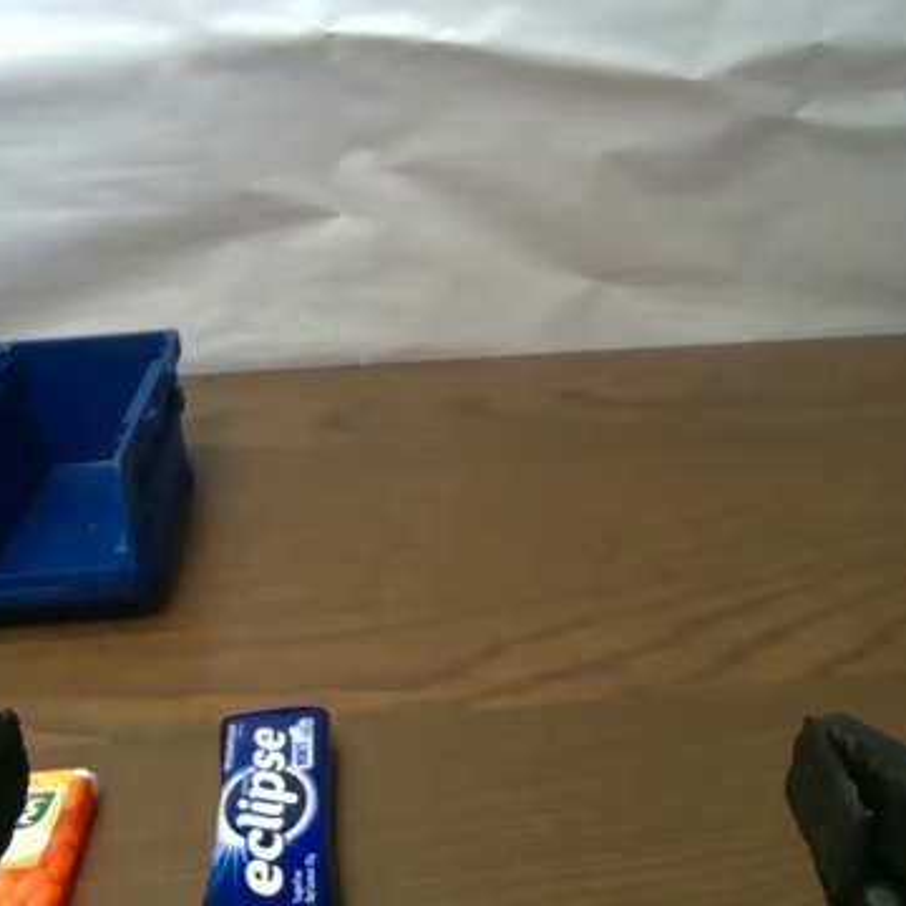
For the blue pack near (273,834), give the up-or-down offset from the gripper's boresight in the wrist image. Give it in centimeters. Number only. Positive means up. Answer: -14.6
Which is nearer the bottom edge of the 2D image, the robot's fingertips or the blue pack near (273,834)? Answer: the blue pack near (273,834)
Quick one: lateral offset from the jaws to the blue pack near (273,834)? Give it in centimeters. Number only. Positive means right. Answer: -4.6
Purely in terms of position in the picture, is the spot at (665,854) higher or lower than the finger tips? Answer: lower
